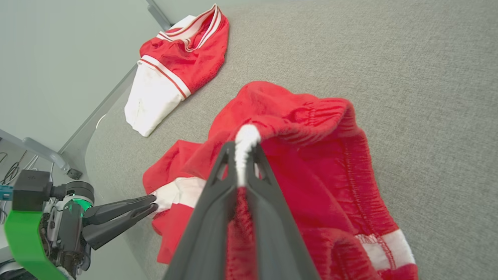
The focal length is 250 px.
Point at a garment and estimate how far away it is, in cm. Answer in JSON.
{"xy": [180, 61], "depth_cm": 37.5}
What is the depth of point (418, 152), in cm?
17.7
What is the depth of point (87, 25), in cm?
99.3
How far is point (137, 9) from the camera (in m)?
1.102
